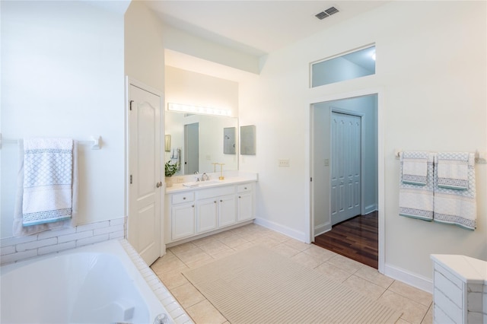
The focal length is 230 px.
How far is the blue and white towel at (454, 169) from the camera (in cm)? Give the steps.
Endpoints: (453, 152), (453, 189)
Real size: about 32.9 cm
Size in pixels = 189 - 152 = 37 px
Depth = focal length * real size / size in pixels = 230 * 32.9 / 37 = 204.5 cm
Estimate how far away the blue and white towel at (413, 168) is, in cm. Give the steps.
Endpoints: (415, 151), (415, 184)
Real size: about 32.7 cm
Size in pixels = 184 - 151 = 33 px
Depth = focal length * real size / size in pixels = 230 * 32.7 / 33 = 227.9 cm
